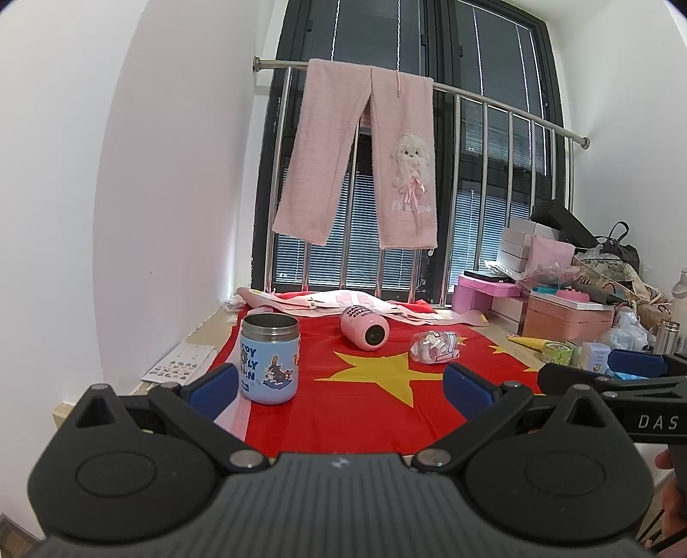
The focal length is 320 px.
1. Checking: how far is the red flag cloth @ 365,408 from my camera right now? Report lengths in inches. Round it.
~17in.
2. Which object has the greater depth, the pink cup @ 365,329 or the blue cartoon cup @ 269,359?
The pink cup.
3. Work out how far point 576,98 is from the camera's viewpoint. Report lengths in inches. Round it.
~46in.
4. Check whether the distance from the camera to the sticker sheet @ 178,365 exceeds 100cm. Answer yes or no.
No.
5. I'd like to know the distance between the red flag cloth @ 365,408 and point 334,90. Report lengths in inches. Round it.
~40in.
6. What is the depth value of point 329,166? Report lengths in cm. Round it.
~100cm.
